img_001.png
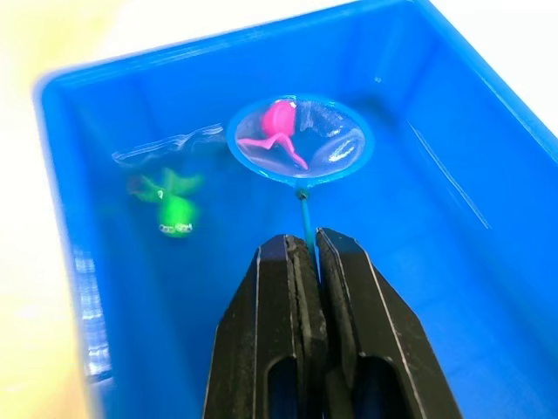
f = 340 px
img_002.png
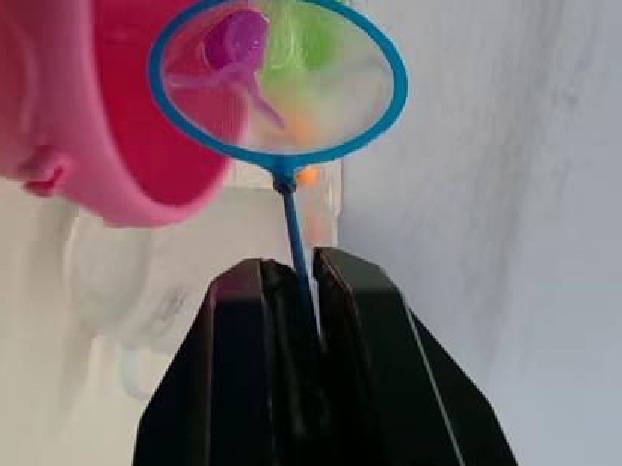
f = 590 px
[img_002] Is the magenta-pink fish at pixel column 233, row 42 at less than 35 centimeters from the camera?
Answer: Yes
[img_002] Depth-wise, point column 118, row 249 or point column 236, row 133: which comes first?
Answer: Point column 236, row 133
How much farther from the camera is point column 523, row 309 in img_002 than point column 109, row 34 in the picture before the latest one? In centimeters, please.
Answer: 53.6 centimeters
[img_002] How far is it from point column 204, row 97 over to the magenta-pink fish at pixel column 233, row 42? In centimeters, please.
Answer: Approx. 2.1 centimeters
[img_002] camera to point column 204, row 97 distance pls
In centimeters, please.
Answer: Approx. 14.6 centimeters
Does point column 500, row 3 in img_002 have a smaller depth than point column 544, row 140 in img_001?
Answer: No
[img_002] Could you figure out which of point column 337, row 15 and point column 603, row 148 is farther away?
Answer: Point column 603, row 148
